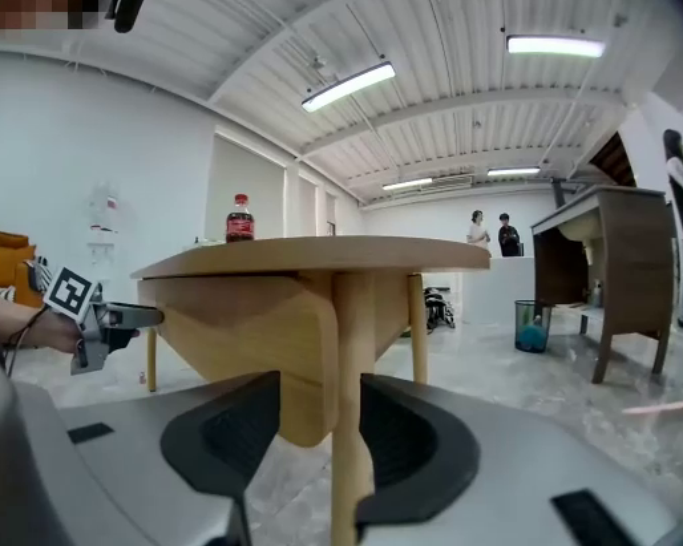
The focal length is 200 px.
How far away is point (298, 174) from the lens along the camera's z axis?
12.250ft

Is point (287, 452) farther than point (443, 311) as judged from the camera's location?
No

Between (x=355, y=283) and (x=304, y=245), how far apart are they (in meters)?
0.069

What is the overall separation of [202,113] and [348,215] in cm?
417.8

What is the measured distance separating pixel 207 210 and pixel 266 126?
1.733m

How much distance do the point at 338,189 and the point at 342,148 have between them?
144.6cm

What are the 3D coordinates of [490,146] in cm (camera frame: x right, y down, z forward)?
(308.2, -254.9, 325.0)

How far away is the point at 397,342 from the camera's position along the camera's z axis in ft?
4.205

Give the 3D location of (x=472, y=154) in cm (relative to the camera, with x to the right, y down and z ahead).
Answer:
(280.3, -248.4, 356.2)

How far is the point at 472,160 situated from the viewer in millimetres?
3580

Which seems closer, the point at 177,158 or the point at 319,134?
the point at 177,158

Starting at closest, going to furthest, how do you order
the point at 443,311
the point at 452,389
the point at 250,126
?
the point at 452,389 → the point at 443,311 → the point at 250,126

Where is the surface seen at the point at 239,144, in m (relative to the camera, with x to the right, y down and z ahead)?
(-1.567, -2.065, 2.633)

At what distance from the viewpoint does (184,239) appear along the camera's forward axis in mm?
1877

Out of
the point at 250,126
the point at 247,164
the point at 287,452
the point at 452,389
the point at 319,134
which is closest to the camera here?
the point at 287,452

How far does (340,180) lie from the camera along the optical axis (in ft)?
15.684

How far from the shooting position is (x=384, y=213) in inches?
225.77

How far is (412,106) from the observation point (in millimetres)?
2469

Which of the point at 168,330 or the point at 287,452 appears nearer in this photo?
the point at 168,330

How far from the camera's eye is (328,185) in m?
4.706

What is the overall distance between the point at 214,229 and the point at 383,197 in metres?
4.758

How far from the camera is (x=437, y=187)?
4.834 m

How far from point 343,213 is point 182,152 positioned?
3.990m
